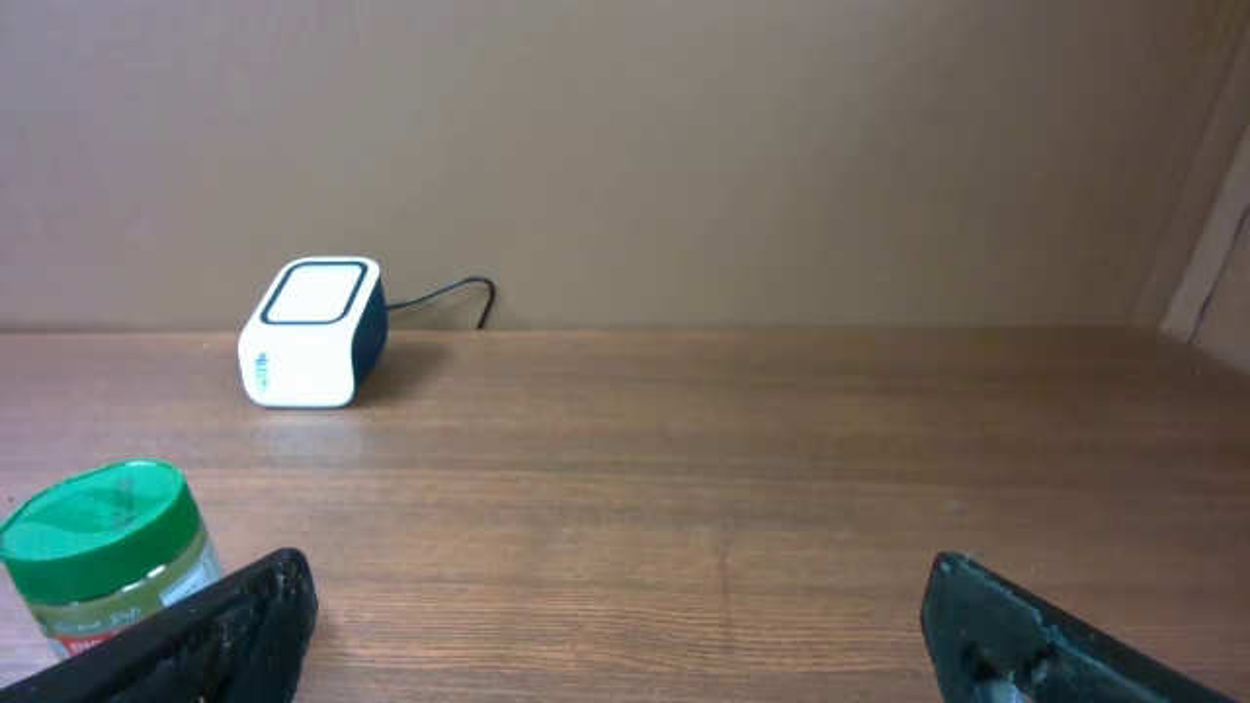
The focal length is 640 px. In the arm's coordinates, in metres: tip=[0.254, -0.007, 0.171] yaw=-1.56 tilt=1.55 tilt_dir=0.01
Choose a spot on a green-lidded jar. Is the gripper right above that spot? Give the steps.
Green-lidded jar: at (106, 545)
Spot straight below the gripper: below the picture
Gap right in the picture ~ -0.205 m
Gap up in the picture ~ 0.119 m
Picture right, in the arm's axes = (cos(yaw), sin(yaw)) = (cos(-1.56), sin(-1.56)) = (0.011, -1.000)
Picture up, in the arm's axes = (-sin(yaw), cos(yaw)) = (1.000, 0.011)
Move = gap right * picture right + gap up * picture up = -0.205 * (0.011, -1.000) + 0.119 * (1.000, 0.011) = (0.117, 0.206) m
Goal = tip + move = (0.254, -0.007) + (0.117, 0.206) = (0.371, 0.199) m
Length of the move = sqrt(0.117**2 + 0.206**2) = 0.237 m
Lined up (within 0.02 m)? 0.237 >= 0.02, so no
